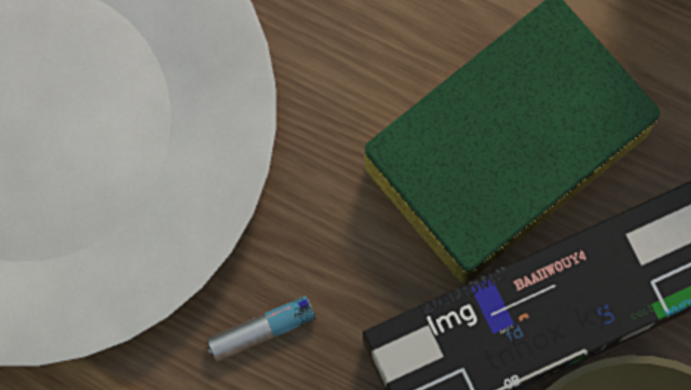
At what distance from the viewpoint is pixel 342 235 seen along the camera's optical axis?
0.761 metres

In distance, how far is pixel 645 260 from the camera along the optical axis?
718mm

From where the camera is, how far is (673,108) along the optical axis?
769 millimetres

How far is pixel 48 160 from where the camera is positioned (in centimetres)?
76.5

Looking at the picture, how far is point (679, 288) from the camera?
71.6 cm

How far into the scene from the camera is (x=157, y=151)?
0.765 meters

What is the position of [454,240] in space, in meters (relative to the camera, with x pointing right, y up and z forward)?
(0.043, -0.018, 0.723)

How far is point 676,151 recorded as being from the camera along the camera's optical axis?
76.5cm

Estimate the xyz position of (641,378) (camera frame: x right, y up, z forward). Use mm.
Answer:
(117, -73, 730)

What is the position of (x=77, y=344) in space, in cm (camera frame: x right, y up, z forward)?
(-10.7, -6.0, 73.4)

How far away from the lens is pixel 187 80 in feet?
2.517

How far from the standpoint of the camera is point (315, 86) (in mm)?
773
